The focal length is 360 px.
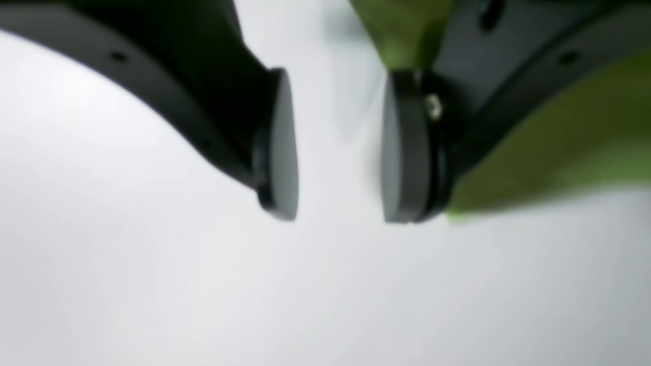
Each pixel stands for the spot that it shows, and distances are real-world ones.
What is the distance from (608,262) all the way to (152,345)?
8.14 inches

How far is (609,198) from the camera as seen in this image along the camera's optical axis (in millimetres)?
157

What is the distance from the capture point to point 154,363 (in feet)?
0.58

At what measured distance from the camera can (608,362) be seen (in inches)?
6.68

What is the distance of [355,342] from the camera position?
0.17m

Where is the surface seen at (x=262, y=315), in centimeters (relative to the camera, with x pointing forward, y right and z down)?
(17.2, -2.8, 6.0)

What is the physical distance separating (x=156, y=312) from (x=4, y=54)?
0.13 metres

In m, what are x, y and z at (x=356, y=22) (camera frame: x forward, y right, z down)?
(0.149, 0.013, -0.067)

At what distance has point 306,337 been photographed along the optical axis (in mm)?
173

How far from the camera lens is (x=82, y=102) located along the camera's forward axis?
0.16 metres

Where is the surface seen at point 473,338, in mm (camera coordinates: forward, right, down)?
(170, 67, 71)

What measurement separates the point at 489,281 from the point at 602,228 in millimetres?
54

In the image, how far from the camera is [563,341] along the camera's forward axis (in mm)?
169

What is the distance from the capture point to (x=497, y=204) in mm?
160

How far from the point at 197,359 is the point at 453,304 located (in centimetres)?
11.9

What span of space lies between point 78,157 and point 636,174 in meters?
0.24

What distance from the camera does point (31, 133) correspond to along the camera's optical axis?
0.533 feet

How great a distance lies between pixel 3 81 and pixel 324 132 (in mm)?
136
